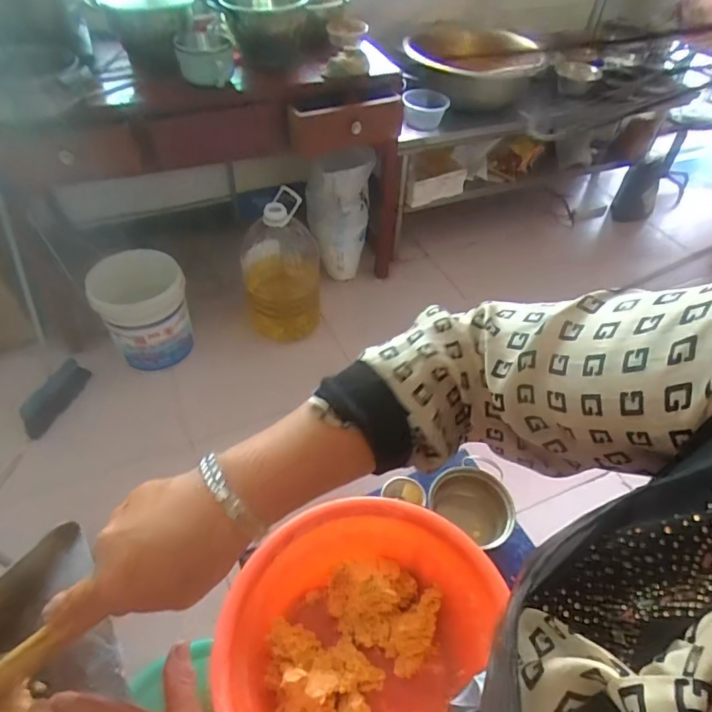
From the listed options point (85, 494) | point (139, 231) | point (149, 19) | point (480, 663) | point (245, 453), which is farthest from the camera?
point (139, 231)

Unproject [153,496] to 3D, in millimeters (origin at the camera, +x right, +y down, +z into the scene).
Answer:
(-125, 87, 309)

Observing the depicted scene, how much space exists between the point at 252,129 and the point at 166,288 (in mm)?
569

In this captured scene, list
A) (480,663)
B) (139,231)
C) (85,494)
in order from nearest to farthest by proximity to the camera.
1. (480,663)
2. (85,494)
3. (139,231)

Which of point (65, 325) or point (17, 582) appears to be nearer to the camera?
point (17, 582)

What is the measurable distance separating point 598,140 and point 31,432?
2631 millimetres

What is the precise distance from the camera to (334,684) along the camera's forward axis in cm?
74.7

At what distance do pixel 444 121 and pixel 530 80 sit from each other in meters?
0.368

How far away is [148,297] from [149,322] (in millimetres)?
79

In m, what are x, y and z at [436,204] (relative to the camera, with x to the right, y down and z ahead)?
(0.348, -0.657, 2.162)

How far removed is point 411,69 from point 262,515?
1.894 metres

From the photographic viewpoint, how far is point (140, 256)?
1532mm

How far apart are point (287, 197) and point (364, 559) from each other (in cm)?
124.3

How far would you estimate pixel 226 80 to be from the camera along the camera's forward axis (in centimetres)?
137.5

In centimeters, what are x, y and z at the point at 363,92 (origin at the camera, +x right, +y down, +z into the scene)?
(2.3, -86.6, 163.7)

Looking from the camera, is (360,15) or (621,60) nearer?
(360,15)

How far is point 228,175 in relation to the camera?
7.053ft

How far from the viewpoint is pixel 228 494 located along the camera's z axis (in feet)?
0.970

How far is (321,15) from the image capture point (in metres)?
1.586

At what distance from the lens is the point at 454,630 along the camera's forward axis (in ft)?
2.682

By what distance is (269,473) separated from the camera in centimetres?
30.7

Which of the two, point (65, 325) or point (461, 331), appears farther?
point (65, 325)

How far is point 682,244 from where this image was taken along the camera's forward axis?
2307 millimetres
